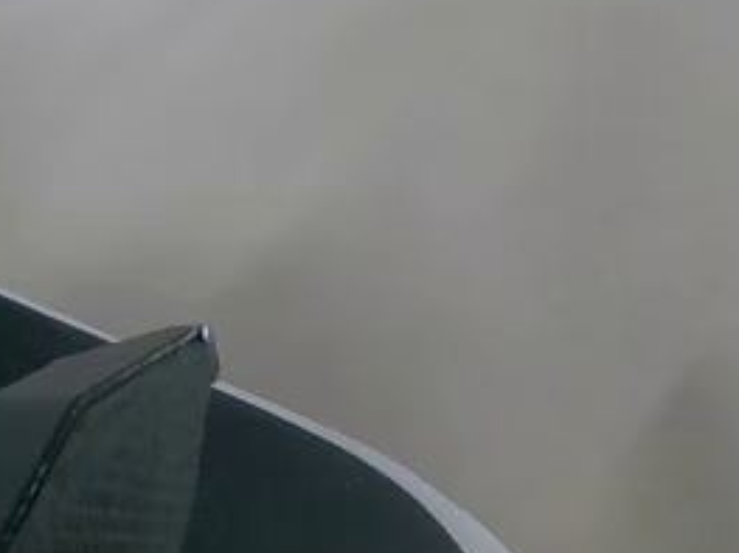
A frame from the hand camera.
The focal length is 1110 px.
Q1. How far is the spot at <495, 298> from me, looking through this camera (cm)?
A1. Approx. 18.9 cm

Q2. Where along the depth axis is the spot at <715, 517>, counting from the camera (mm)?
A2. Approx. 150 mm

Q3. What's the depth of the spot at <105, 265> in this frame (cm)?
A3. Approx. 21.9 cm

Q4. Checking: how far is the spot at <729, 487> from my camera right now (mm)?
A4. Approx. 154 mm

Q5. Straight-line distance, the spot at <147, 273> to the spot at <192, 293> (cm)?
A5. Approx. 1.2 cm

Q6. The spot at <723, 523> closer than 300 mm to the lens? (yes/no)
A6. Yes

